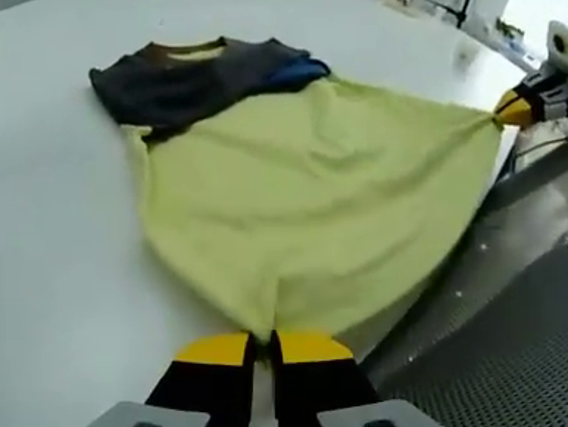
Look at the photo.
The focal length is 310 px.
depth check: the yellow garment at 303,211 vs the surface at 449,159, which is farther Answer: The surface at 449,159 is deeper.
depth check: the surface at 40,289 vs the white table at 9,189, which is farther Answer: The white table at 9,189 is deeper.
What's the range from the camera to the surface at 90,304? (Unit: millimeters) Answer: The depth is 168 mm.
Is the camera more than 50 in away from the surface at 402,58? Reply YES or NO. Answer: NO.
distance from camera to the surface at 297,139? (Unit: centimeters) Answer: Estimated at 29.1 cm.
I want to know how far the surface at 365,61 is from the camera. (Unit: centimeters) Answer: 53.6 cm from the camera.
